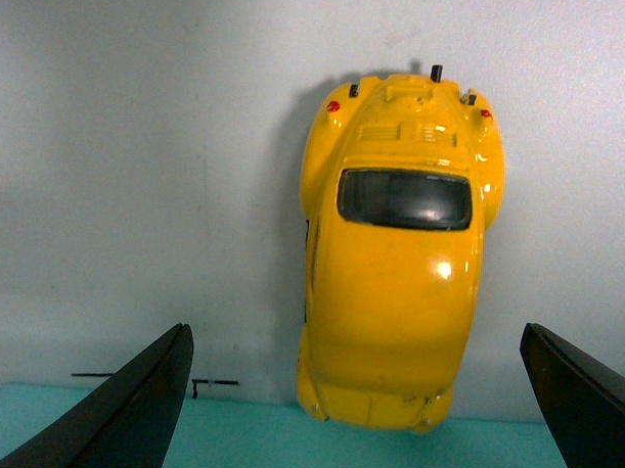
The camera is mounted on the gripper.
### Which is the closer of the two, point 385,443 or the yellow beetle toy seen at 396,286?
the yellow beetle toy seen at 396,286

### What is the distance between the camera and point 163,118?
113mm

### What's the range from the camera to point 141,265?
131mm

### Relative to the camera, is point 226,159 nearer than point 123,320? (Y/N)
Y

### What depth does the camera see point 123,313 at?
139mm

